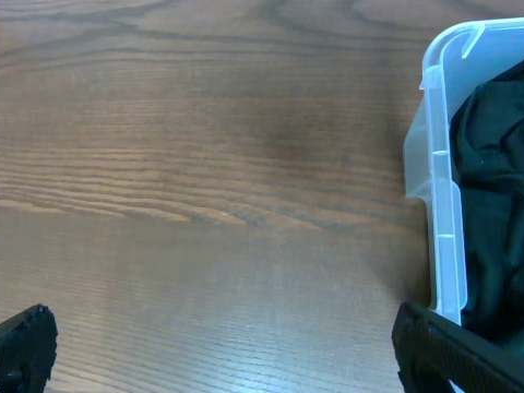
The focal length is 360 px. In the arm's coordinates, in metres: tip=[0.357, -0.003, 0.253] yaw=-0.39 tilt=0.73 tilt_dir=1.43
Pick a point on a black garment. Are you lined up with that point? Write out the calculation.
Black garment: pixel (509, 119)
Spot straight below the gripper: (272, 297)
Error right in the image ≈ 0.179 m
Error up in the image ≈ 0.128 m
Image right, in the arm's axes = (cos(yaw), sin(yaw)) = (cos(-0.39), sin(-0.39)) = (0.925, -0.380)
Image up, in the arm's axes = (-sin(yaw), cos(yaw)) = (0.380, 0.925)
Move = error right × image right + error up × image up = 0.179 × (0.925, -0.380) + 0.128 × (0.380, 0.925) = (0.214, 0.050) m
Target = tip + move = (0.357, -0.003) + (0.214, 0.050) = (0.571, 0.047) m
Length of the move = √(0.214² + 0.050²) = 0.220 m
Lined up (within 0.02 m)? 0.220 ≥ 0.02, so no
